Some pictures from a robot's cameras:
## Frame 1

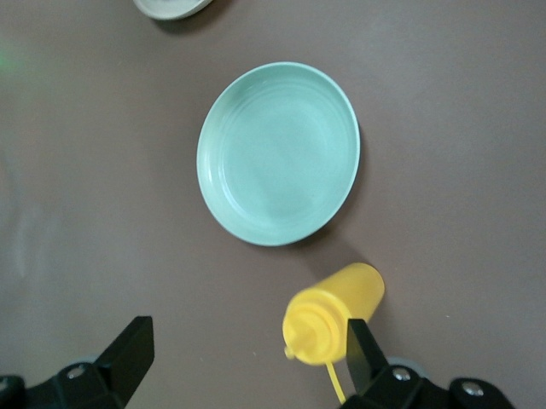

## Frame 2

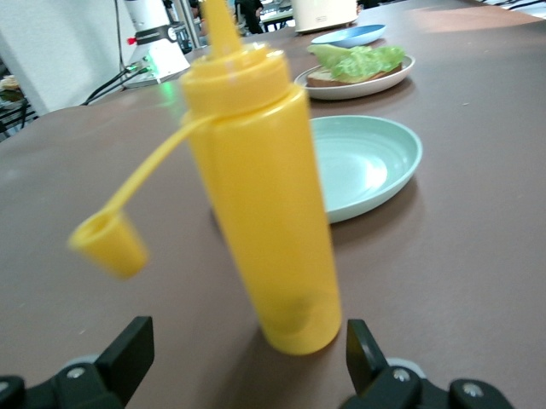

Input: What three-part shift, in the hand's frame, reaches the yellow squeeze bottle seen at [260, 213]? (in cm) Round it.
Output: 1 cm to the right, 6 cm up, 3 cm back
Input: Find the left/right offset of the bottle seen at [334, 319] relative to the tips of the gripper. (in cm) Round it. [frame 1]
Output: 5 cm to the right
